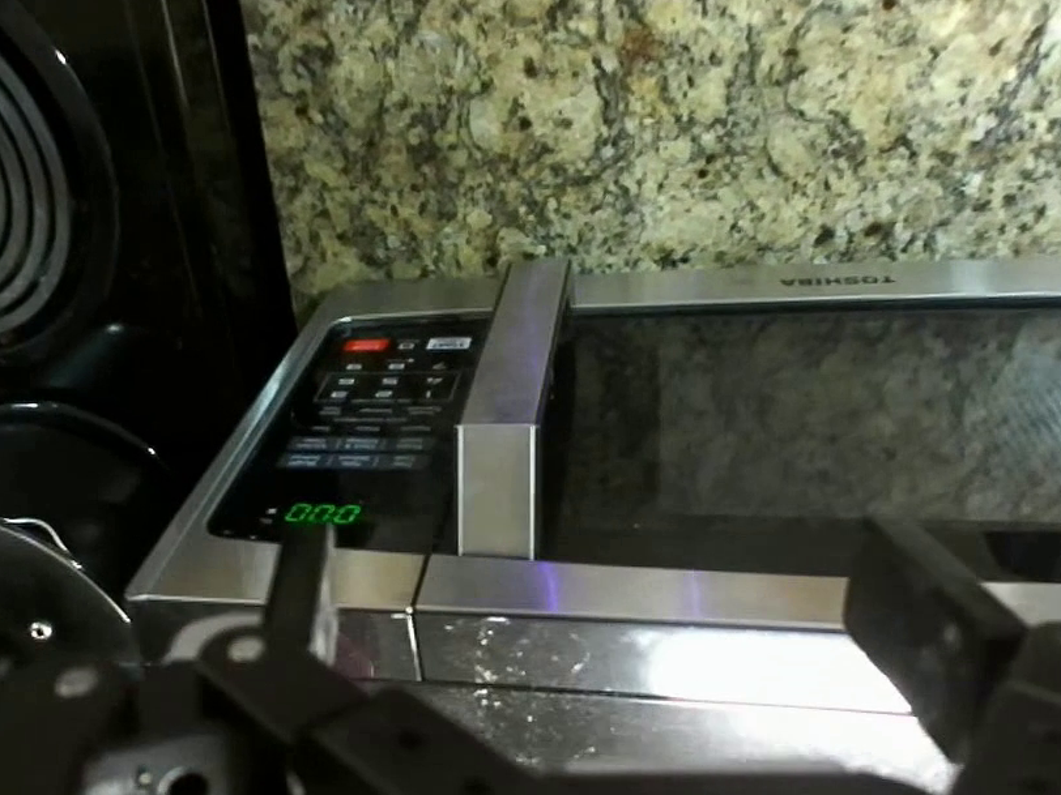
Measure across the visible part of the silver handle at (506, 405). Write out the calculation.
True span ~ 2.5 cm
Endpoints: (467, 401), (541, 410)
Apparent span = sqrt((541 - 467)**2 + (410 - 401)**2) = 75 px
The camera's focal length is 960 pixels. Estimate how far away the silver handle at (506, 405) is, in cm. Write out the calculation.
Distance from the camera = focal length * true span / apparent span = 960 * 2.5 / 75 = 32.0 cm
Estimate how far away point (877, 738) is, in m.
0.273
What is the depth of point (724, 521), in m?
0.317
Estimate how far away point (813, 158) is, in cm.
46.5
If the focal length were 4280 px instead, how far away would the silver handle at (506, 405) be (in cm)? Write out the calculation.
Distance from the camera = focal length * true span / apparent span = 4280 * 2.5 / 75 = 142.7 cm
